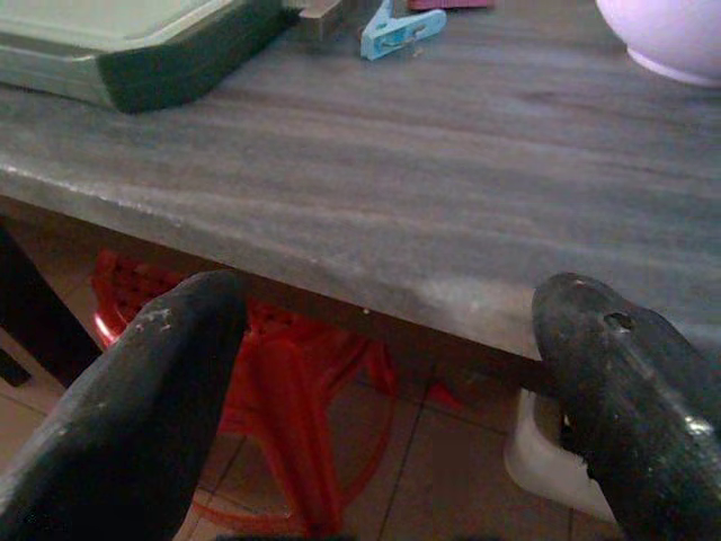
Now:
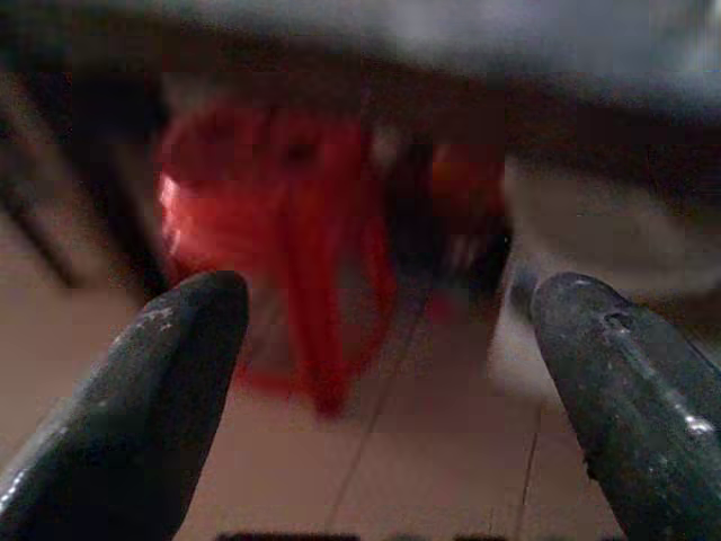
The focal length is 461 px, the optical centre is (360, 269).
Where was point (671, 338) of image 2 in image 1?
on the gripper
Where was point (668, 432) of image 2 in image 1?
on the gripper
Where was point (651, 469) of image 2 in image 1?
on the gripper
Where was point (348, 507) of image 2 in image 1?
out of view
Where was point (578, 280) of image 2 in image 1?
on the gripper
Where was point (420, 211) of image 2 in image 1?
hidden
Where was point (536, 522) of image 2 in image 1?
out of view
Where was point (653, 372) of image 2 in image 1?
on the gripper
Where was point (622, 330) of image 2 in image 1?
on the gripper
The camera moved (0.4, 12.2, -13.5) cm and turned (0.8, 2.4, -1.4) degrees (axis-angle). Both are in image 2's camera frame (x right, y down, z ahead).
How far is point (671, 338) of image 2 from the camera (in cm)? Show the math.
In image 1: it moves with the camera, so can't triangulate
Depth by eye ≈ 7.0 cm
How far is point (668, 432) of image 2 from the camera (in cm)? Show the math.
In image 1: it moves with the camera, so can't triangulate
Depth by eye ≈ 6.0 cm
